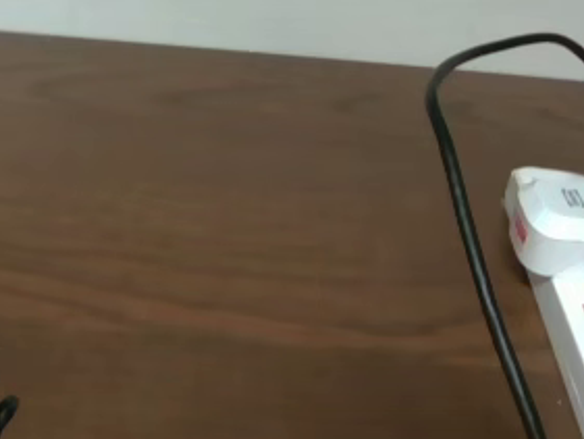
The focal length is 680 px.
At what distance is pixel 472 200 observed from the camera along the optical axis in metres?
0.430

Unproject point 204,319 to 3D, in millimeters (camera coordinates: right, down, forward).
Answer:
(-42, 48, 338)

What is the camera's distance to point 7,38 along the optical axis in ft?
1.986

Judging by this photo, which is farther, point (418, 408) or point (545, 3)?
point (545, 3)

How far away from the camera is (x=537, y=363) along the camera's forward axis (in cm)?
32.3

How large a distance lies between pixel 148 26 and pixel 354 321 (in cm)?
38.2

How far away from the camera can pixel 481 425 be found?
295 mm

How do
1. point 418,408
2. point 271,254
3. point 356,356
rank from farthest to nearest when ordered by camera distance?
point 271,254 > point 356,356 > point 418,408

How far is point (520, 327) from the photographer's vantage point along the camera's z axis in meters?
0.342

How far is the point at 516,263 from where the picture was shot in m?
0.382

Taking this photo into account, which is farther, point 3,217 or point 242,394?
point 3,217

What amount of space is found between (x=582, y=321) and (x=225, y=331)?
168 mm

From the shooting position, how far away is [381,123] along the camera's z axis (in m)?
0.507

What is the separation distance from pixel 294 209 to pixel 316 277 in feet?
0.205

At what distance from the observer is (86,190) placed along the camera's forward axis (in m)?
0.422

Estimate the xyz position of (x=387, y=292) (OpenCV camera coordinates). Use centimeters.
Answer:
(5.1, 3.8, 35.9)

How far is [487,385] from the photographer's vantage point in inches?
12.31

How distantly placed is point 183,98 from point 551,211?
1.000 ft

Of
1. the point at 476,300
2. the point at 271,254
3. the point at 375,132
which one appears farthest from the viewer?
the point at 375,132

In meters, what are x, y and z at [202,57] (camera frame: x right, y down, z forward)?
(-0.079, -0.145, 0.596)

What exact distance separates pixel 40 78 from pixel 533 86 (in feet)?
1.363

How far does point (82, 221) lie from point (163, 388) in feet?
0.440

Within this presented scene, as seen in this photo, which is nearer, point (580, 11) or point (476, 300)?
point (476, 300)
